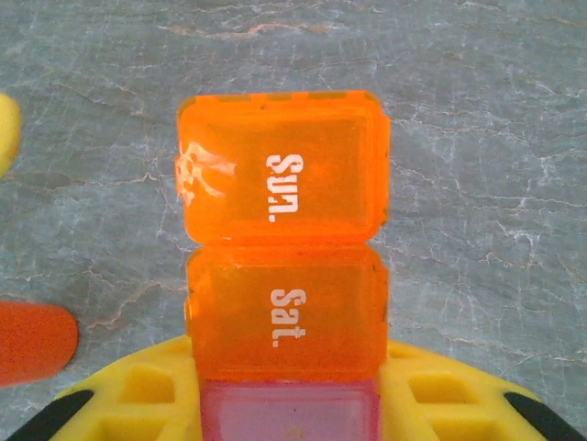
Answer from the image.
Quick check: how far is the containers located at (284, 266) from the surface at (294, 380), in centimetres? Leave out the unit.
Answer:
2.4
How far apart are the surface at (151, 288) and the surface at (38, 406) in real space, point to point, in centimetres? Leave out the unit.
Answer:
11.0
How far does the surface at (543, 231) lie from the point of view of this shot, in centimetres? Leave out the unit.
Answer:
28.5
